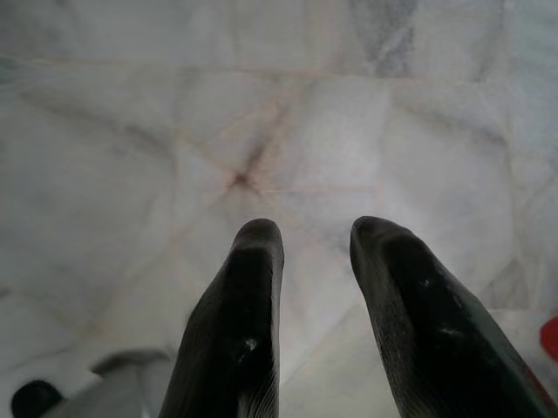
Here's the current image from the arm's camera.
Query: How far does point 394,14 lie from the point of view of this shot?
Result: approximately 0.756 metres
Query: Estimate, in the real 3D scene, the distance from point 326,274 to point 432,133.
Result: approximately 0.368 metres
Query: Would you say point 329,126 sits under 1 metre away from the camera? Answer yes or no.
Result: yes
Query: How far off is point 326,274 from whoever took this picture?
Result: approximately 0.663 metres
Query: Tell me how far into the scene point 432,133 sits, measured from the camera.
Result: approximately 0.731 metres
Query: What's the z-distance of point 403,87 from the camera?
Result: approximately 0.734 metres
